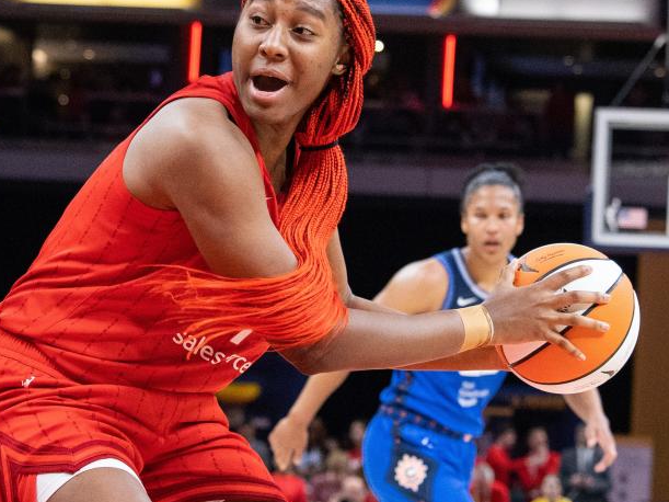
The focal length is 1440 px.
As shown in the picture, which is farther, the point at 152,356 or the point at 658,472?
the point at 658,472

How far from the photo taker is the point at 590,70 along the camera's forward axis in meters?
20.5

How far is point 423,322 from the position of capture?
310cm

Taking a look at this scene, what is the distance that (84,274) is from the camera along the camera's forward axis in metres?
3.02

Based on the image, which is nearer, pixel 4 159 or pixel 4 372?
pixel 4 372

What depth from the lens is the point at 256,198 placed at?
291 cm

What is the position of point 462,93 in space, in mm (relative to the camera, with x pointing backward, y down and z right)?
(-19766, -2166, 1765)

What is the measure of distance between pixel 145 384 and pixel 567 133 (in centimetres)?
1615

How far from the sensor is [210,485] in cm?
323

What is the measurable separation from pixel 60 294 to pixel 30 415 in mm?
266

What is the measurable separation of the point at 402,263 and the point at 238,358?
16241 millimetres

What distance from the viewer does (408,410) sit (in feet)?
19.1

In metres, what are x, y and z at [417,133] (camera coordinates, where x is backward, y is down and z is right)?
(-18.90, -1.55, 1.10)

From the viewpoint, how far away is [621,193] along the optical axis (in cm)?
1140

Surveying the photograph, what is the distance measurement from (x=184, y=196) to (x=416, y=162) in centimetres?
1539

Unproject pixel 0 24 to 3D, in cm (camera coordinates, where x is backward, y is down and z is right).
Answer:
(-2183, -340, -502)

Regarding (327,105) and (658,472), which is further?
(658,472)

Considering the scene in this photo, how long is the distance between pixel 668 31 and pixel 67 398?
868cm

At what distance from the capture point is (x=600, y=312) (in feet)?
10.7

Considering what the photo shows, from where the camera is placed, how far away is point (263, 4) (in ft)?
9.98

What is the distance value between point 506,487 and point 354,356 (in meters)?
10.4
